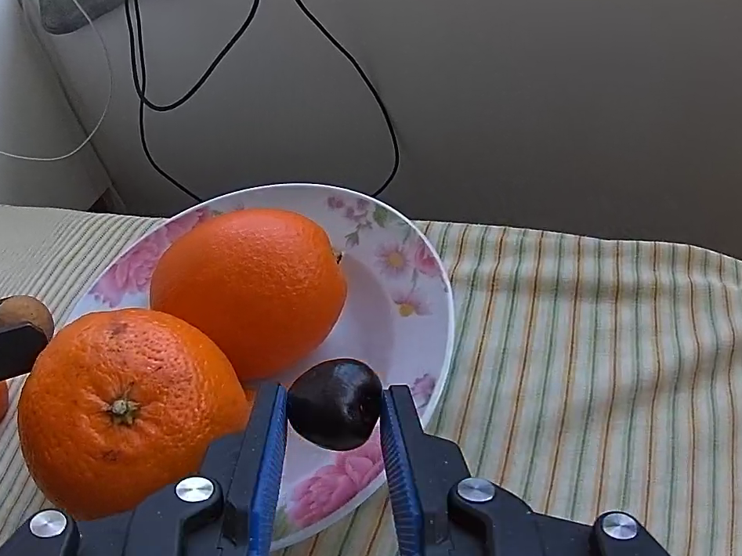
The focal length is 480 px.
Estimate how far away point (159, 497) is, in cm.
7.4
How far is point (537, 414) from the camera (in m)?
0.162
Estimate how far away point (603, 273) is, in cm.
19.0
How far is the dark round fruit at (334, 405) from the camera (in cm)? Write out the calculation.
True span: about 2.3 cm
Opposite edges: (334, 359), (334, 450)
Apparent span = 450 - 359 = 91 px
Depth = focal length * true span / apparent span = 480 * 2.3 / 91 = 12.1 cm
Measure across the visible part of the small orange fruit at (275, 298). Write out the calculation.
True span: about 6.3 cm
Opposite edges: (191, 230), (324, 338)
Apparent span = sqrt((324 - 191)^2 + (338 - 230)^2) = 171 px
